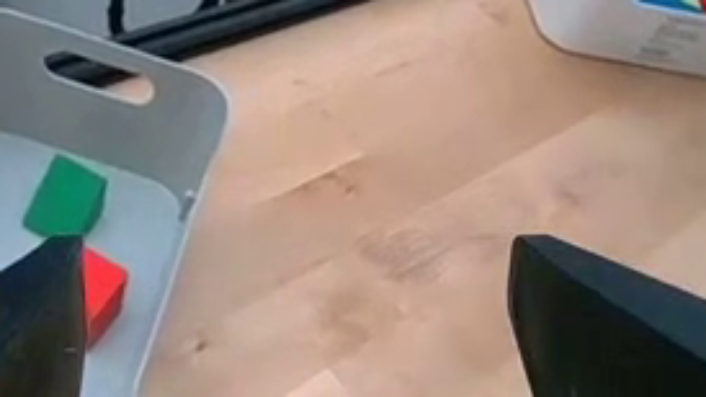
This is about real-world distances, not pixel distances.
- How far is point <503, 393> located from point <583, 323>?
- 36.0 centimeters
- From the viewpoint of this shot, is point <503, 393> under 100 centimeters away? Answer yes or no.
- yes
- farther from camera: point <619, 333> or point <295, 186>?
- point <295, 186>
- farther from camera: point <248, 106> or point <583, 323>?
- point <248, 106>
